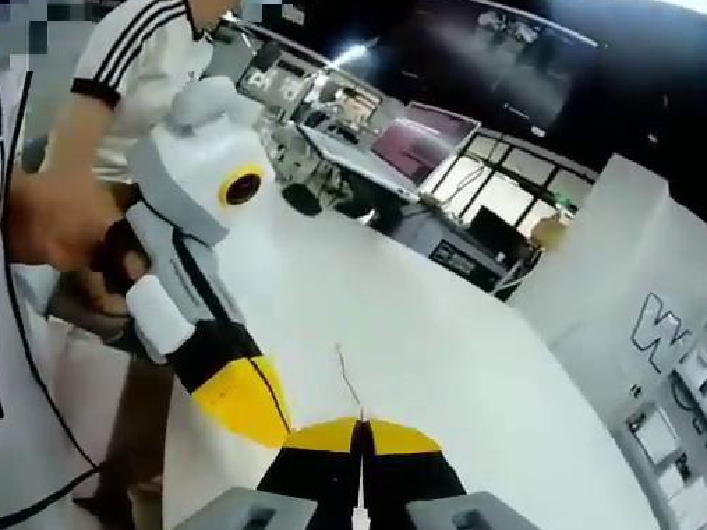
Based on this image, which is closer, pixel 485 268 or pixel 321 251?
pixel 321 251

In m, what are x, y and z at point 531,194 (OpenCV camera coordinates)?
(2.489, -1.028, 3.523)

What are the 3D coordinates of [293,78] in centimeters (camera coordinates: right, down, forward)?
(-119.6, -377.5, 501.4)

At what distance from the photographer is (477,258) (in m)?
2.469

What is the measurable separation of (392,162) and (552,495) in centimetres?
80.8

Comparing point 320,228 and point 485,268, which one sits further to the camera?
point 485,268

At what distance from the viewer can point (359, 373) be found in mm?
265

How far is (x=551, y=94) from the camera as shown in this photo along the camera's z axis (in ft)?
1.524

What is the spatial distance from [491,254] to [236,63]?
17.788ft

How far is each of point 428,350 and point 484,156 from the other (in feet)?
16.434

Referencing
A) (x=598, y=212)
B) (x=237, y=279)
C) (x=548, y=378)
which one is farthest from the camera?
(x=598, y=212)

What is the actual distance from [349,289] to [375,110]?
5.934 m

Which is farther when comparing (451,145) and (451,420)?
(451,145)

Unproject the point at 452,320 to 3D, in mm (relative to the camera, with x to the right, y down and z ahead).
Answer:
(190, 104, 538)

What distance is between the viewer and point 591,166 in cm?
277.7

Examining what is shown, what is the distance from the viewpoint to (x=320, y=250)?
17.72 inches

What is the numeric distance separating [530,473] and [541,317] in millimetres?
2546

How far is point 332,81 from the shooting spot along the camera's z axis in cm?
514.0

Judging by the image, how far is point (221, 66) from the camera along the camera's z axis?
425.3 centimetres

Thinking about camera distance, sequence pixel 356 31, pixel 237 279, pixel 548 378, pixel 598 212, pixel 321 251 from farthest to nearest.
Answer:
pixel 356 31, pixel 598 212, pixel 548 378, pixel 321 251, pixel 237 279

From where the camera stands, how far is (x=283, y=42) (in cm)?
457.1

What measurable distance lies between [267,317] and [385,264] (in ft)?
1.131

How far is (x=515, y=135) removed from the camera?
3962 mm
